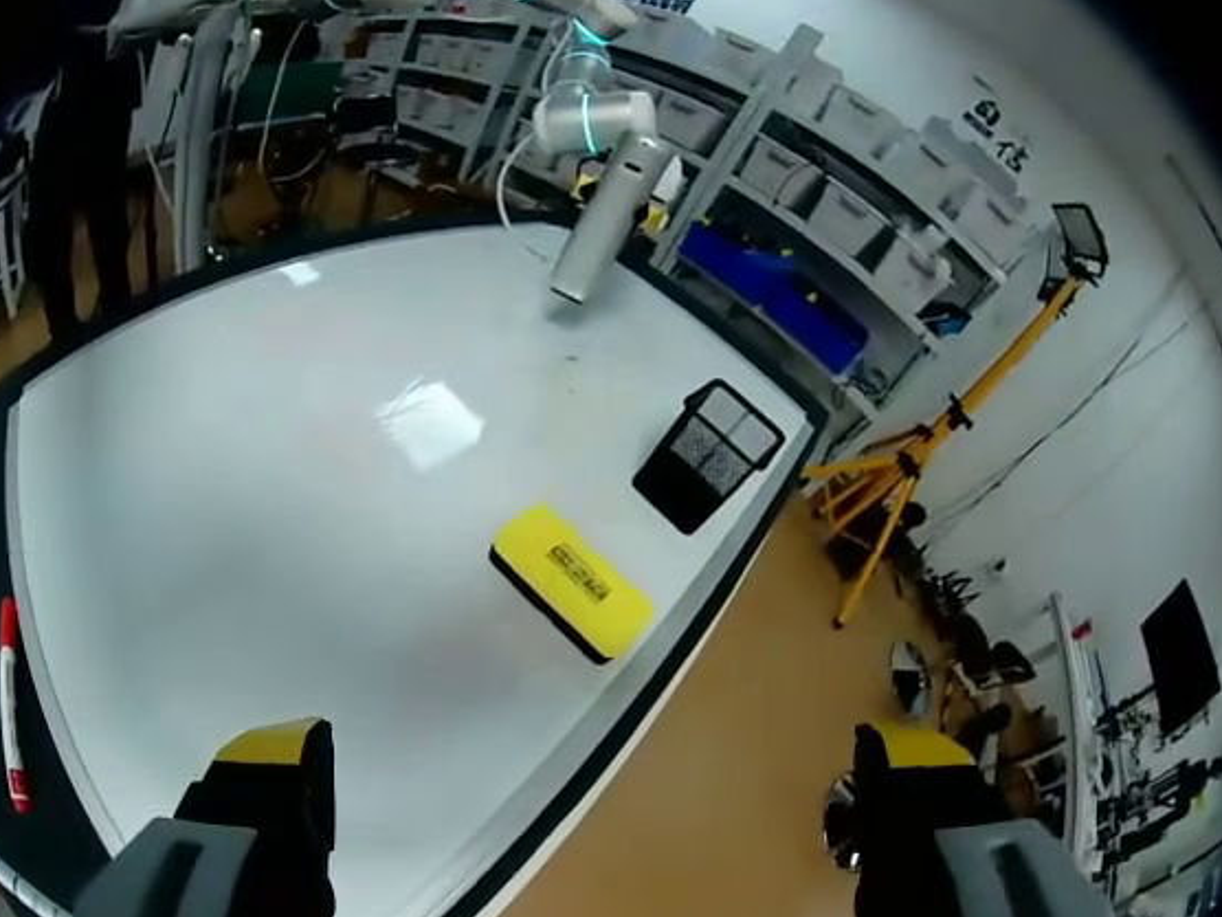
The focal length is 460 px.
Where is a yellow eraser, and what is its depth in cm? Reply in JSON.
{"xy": [541, 553], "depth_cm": 29.3}
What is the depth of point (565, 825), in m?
0.237
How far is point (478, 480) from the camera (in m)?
0.337
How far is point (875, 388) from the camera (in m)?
1.754
